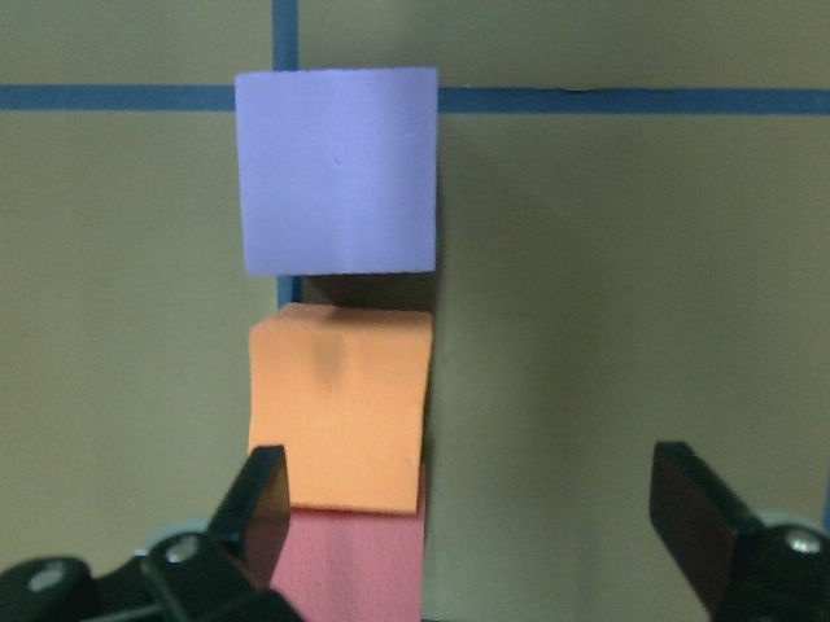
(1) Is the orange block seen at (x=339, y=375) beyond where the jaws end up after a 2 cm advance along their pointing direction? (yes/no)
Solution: yes
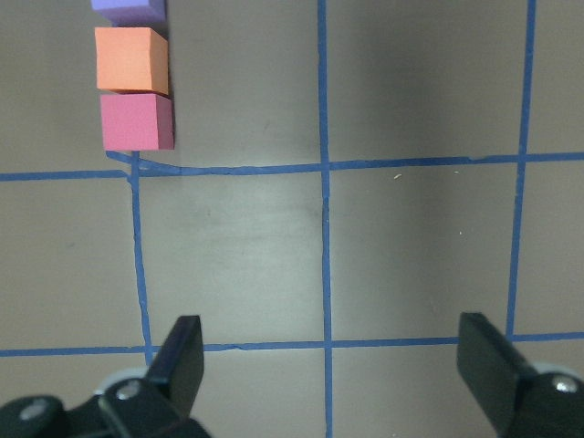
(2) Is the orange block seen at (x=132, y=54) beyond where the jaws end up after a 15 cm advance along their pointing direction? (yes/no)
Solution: yes
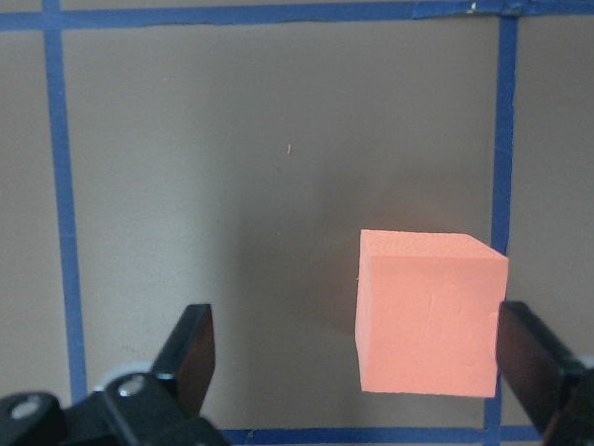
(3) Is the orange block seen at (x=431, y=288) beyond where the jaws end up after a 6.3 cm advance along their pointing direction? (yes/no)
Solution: no
